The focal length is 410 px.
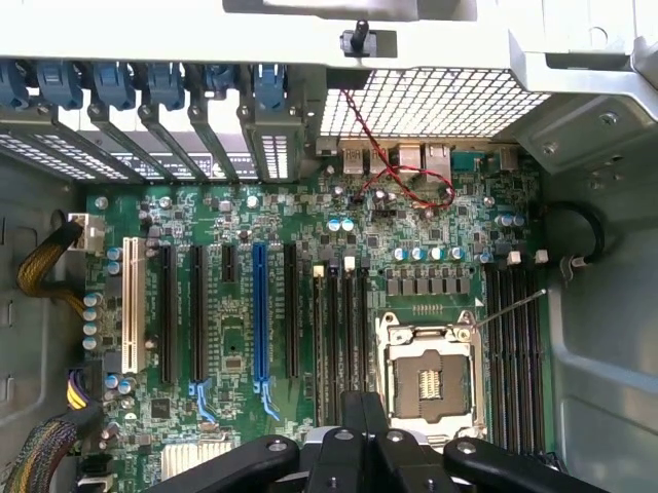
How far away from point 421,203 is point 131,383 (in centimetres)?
23.0

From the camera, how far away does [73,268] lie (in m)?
0.258

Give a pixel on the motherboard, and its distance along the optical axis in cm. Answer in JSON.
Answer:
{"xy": [236, 349], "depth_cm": 27.3}

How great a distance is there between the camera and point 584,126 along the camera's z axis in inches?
7.81

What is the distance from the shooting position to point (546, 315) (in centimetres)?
29.4

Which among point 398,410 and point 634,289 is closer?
point 634,289

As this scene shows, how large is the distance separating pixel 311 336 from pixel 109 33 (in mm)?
205

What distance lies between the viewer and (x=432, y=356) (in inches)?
11.07

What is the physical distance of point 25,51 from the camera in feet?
0.407

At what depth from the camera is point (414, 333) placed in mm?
282

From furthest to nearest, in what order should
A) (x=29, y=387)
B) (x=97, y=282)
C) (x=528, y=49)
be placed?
(x=97, y=282) > (x=29, y=387) > (x=528, y=49)

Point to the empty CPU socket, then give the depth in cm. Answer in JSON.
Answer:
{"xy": [427, 376], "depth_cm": 28.1}

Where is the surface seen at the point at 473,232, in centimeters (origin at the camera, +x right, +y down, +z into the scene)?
(10.5, -1.3, 29.2)

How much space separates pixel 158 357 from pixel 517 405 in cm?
25.1

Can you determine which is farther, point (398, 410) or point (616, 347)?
point (398, 410)

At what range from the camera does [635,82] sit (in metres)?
0.161

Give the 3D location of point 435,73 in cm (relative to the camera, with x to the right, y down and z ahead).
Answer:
(4.6, -7.7, 17.4)

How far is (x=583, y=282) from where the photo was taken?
26.4 centimetres

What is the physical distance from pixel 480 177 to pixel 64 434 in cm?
29.6
